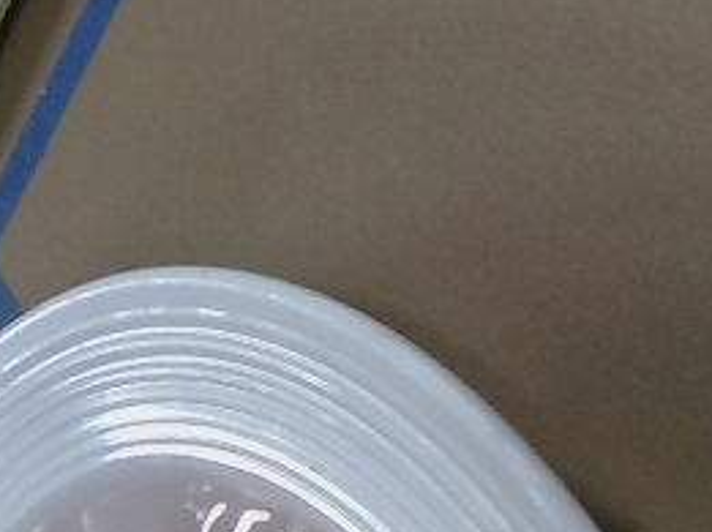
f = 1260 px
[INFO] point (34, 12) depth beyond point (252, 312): 10.8cm
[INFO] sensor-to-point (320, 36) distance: 22.9cm
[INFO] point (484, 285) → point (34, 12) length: 14.3cm
